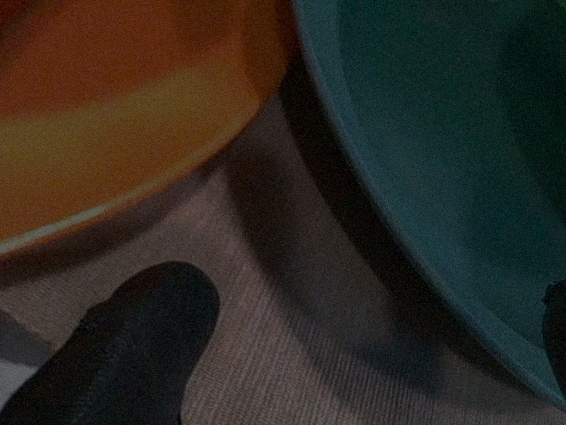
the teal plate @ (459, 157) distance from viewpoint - 19.8cm
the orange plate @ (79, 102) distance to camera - 12.8cm
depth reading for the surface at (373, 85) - 17.9cm
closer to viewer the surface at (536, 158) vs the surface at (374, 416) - The surface at (374, 416)
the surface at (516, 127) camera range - 23.3cm
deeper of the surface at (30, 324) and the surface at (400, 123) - The surface at (400, 123)
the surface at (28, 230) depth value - 10.3cm
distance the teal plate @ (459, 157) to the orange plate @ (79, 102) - 13.3cm
